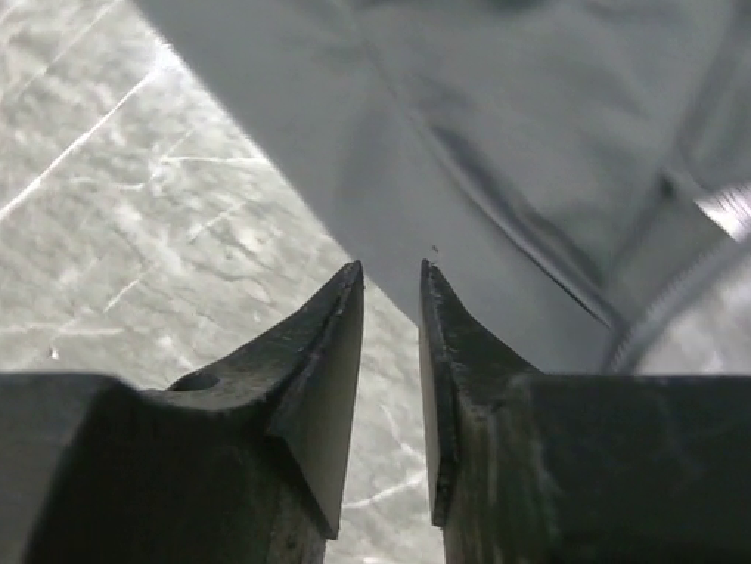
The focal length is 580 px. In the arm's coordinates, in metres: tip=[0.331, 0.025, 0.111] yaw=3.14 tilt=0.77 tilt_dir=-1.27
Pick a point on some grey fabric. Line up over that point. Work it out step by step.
Grey fabric: at (497, 61)
Going straight down, the gripper lands at: (463, 219)
Error right in the image ≈ 0.012 m
Error up in the image ≈ 0.063 m
Image right, in the arm's axes = (cos(yaw), sin(yaw)) = (cos(3.14), sin(3.14)) = (-1.000, 0.002)
Image up, in the arm's axes = (-sin(yaw), cos(yaw)) = (-0.002, -1.000)
Move = error right · image right + error up · image up = 0.012 · (-1.000, 0.002) + 0.063 · (-0.002, -1.000) = (-0.012, -0.063) m
New position = tip + move = (0.331, 0.025) + (-0.012, -0.063) = (0.319, -0.038) m
Distance to move = √((-0.012)² + (-0.063)²) = 0.064 m
Lined up before the move (within 0.02 m)? 0.064 ≥ 0.02, so no
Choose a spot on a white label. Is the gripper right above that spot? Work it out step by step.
White label: at (741, 208)
Going straight down, the gripper lands at: (463, 219)
Error right in the image ≈ 0.103 m
Error up in the image ≈ 0.007 m
Image right, in the arm's axes = (cos(yaw), sin(yaw)) = (cos(3.14), sin(3.14)) = (-1.000, 0.002)
Image up, in the arm's axes = (-sin(yaw), cos(yaw)) = (-0.002, -1.000)
Move = error right · image right + error up · image up = 0.103 · (-1.000, 0.002) + 0.007 · (-0.002, -1.000) = (-0.103, -0.007) m
New position = tip + move = (0.331, 0.025) + (-0.103, -0.007) = (0.228, 0.018) m
Distance to move = √((-0.103)² + (-0.007)²) = 0.103 m
Lined up (within 0.02 m)? 0.103 ≥ 0.02, so no
